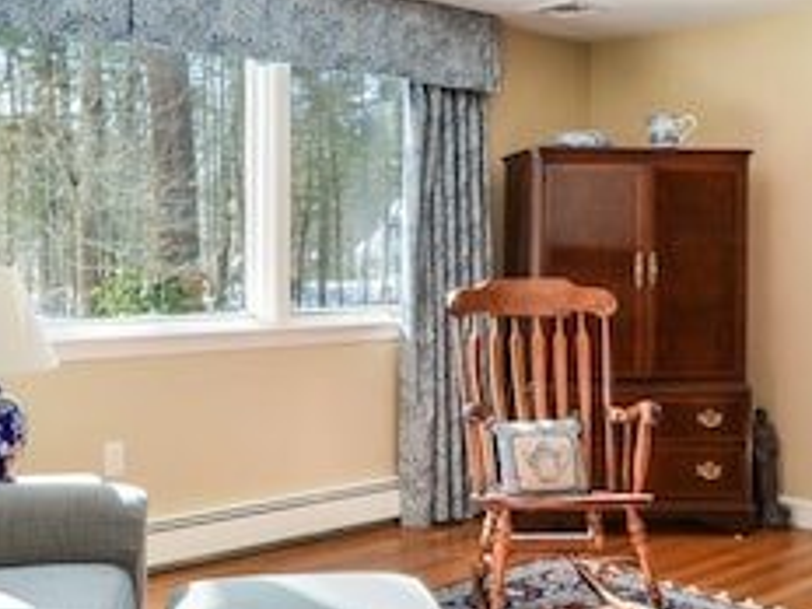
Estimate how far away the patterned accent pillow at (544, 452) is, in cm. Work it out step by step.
Edges: (496, 456), (583, 456)
Actual span ≈ 26.5 cm
Span in the image = 583 - 496 = 87 px
Focal length ≈ 1120 px
Depth = focal length × actual span / span in the image = 1120 × 26.5 / 87 = 341.1 cm
